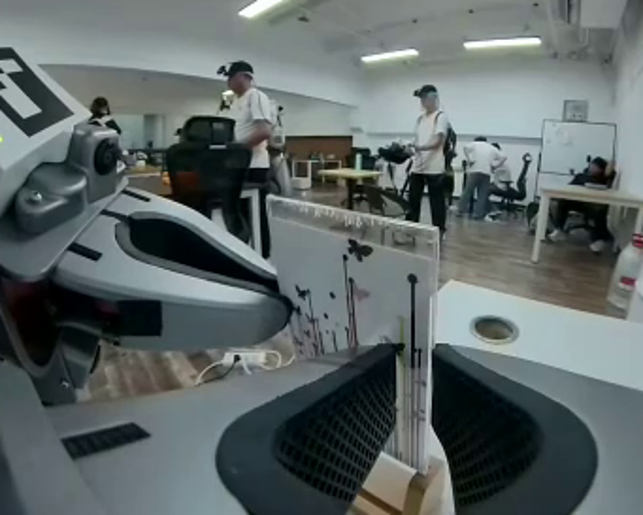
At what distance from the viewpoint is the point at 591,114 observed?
264.0cm

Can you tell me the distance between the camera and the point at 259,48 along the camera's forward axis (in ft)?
13.30

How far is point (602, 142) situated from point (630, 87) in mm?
992

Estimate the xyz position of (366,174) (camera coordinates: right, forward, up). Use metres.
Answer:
(0.490, 3.208, 0.950)

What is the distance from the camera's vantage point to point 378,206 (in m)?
2.67

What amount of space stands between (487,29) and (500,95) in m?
1.15

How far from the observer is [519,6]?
213.1 cm

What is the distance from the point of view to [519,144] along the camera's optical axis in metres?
3.60

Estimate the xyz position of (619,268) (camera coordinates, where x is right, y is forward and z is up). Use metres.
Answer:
(1.863, 1.213, -0.177)

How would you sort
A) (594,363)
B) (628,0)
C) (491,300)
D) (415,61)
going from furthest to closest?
(415,61) → (628,0) → (491,300) → (594,363)

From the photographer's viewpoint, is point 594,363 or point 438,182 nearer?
point 594,363

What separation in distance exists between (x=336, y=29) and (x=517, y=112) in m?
3.40

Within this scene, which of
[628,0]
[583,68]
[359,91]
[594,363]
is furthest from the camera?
[359,91]

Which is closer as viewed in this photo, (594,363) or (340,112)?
(594,363)

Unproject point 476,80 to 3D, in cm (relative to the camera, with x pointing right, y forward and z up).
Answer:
(246.3, 374.6, 300.8)

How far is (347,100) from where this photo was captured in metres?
5.17

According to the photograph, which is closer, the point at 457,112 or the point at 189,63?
the point at 189,63

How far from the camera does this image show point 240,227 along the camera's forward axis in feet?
5.98

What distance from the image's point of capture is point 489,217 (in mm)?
3526

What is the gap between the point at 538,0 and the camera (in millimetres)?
1885

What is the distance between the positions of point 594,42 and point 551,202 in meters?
2.66

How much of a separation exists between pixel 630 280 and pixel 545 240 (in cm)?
158.7

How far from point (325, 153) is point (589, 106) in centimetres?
469.0
